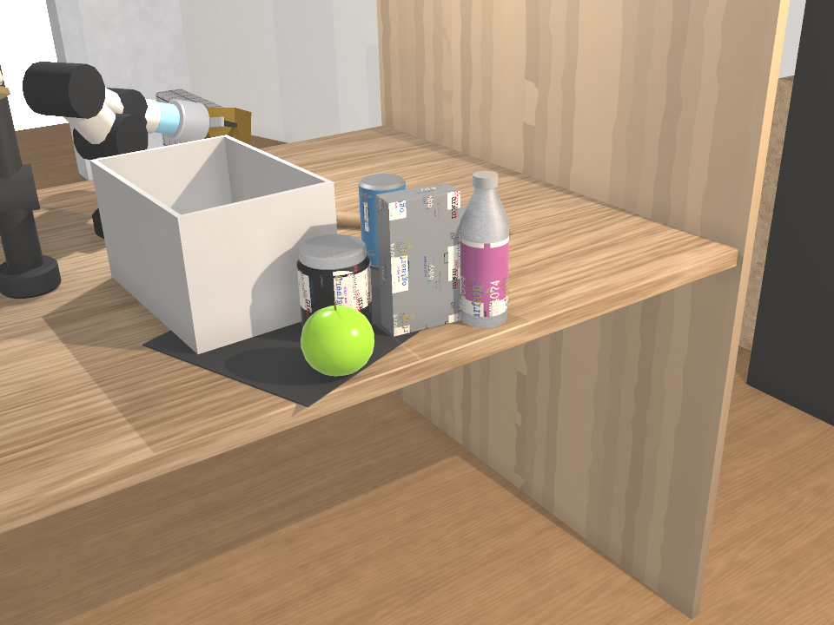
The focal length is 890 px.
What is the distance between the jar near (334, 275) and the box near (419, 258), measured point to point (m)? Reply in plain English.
0.104 meters
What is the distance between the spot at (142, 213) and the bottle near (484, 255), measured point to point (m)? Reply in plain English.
0.415 meters
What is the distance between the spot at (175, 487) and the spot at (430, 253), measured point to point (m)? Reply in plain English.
1.195 meters
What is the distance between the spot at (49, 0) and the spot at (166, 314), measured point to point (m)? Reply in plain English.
3.316 meters
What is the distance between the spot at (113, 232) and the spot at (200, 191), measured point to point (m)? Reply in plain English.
0.152 meters
